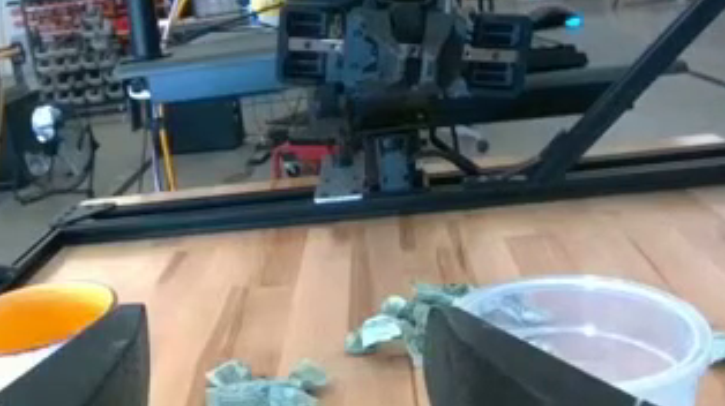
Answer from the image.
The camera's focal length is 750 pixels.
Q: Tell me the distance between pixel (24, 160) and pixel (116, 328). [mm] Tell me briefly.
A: It's about 3771 mm.
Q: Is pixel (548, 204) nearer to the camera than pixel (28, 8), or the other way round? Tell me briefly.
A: Pixel (548, 204) is closer to the camera.
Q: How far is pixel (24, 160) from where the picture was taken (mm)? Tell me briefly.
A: Pixel (24, 160) sits about 3477 mm away.
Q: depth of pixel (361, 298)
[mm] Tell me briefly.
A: It's roughly 544 mm from the lens.
